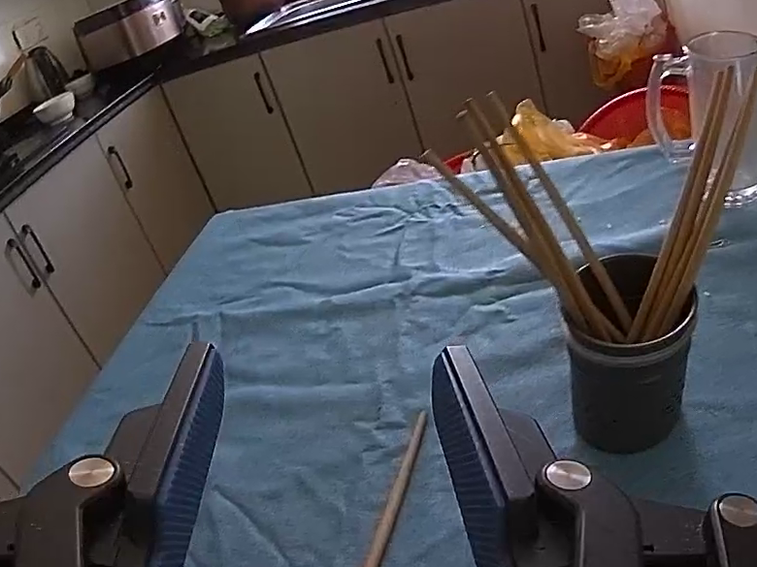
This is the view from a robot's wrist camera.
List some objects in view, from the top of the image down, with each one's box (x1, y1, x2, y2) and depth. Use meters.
wooden chopstick: [628, 71, 729, 343]; 0.299 m
wooden chopstick: [461, 99, 619, 342]; 0.310 m
white plastic bag: [370, 158, 438, 189]; 1.084 m
dark gray cup: [563, 254, 697, 453]; 0.290 m

